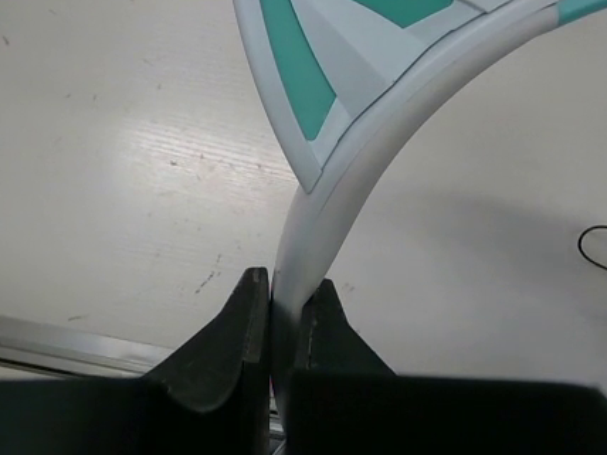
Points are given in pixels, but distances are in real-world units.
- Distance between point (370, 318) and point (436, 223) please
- Around 0.102 metres, point to point.
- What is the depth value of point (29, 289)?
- About 0.490 metres from the camera.
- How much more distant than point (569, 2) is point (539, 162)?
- About 0.396 metres further away.
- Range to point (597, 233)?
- Point (597, 233) sits about 0.494 metres away.
